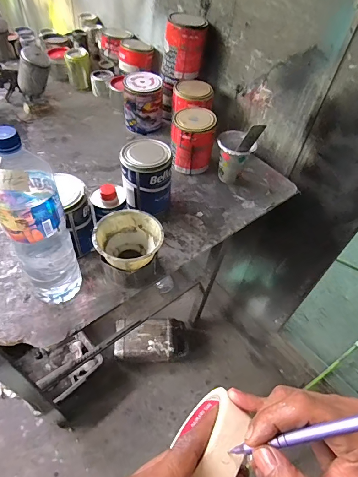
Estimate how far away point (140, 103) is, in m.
0.877
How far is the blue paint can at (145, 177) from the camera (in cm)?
72.2
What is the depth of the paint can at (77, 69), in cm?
107.1
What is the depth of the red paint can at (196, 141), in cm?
83.3
